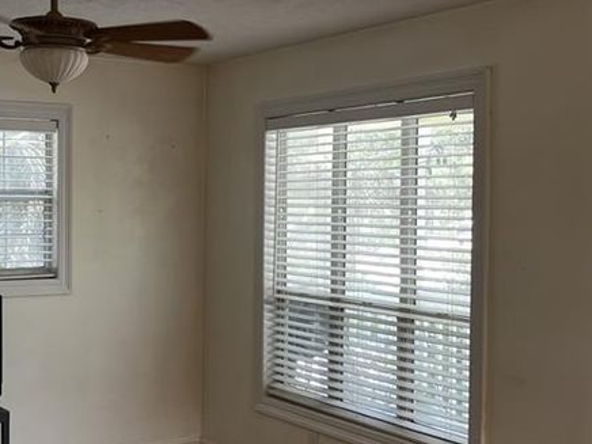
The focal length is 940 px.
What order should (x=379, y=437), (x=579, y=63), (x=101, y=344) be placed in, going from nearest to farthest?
1. (x=579, y=63)
2. (x=379, y=437)
3. (x=101, y=344)

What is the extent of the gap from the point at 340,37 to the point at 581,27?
1401mm

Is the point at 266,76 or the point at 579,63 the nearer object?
the point at 579,63

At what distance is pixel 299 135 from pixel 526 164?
60.3 inches

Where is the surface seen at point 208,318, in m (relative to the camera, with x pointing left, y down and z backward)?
(0.55, 0.61, -5.86)

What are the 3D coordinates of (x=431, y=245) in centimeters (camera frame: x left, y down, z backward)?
(-60, 11, -432)

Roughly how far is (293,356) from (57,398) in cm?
140

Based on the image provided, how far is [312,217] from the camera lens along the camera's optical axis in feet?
16.5

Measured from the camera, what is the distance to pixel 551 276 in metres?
3.81

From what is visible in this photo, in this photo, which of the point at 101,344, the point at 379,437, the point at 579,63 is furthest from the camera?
the point at 101,344

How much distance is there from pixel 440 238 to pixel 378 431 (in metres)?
1.02

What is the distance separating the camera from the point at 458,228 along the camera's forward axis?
4.20m

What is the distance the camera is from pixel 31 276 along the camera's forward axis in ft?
17.2

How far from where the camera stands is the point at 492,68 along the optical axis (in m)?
4.03

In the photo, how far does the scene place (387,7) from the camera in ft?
13.5

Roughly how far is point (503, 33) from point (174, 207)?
97.5 inches

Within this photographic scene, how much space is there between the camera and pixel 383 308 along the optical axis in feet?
15.0

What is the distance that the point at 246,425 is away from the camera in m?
5.51

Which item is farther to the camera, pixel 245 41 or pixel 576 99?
pixel 245 41

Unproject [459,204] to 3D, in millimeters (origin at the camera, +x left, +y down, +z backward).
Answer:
(-704, -75, -4195)

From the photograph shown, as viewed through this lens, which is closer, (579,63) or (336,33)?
(579,63)

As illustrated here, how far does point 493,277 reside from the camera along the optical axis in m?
4.04

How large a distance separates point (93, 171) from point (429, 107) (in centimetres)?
210
